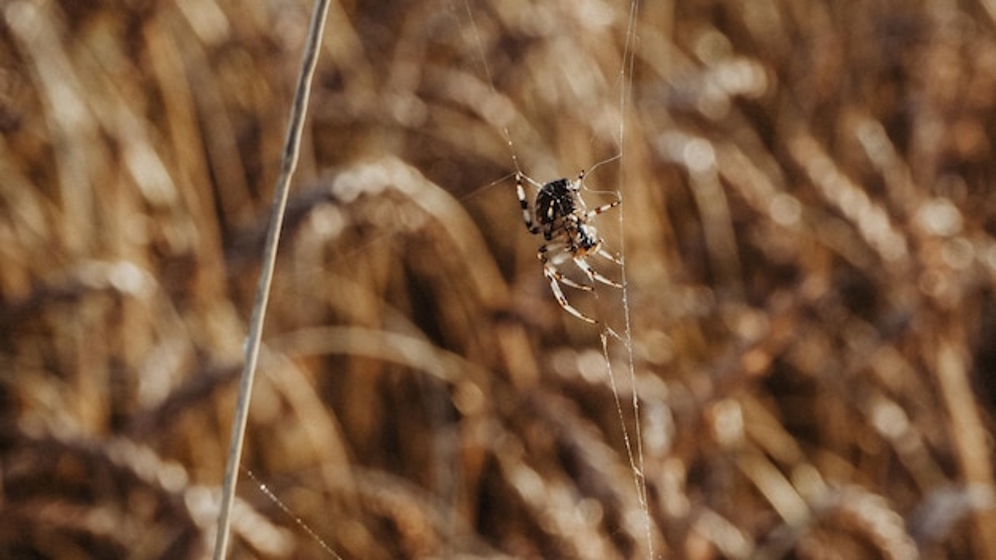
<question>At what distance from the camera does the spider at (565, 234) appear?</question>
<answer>It's 25.5 cm away.</answer>
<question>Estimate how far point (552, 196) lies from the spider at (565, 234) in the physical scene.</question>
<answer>I'd say 0.6 cm.</answer>
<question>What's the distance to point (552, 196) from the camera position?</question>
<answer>About 25.3 cm from the camera.</answer>
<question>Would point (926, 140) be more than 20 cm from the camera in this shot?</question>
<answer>Yes</answer>
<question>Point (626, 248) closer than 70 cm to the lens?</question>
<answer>Yes</answer>
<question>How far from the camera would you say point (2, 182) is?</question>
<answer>28.7 cm from the camera.</answer>
